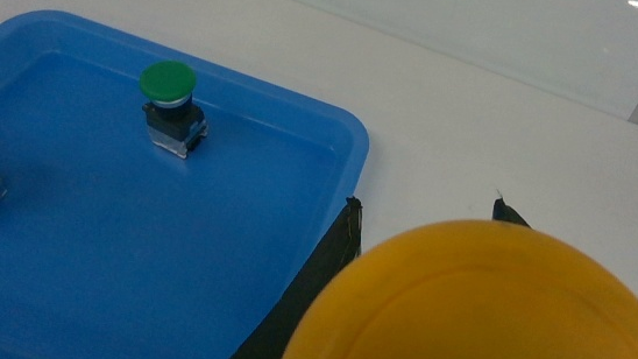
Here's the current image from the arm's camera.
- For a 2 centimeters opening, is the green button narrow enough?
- no
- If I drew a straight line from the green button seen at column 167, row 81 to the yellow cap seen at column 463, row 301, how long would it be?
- 30.9 centimeters
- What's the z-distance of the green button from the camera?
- 32.5 centimeters
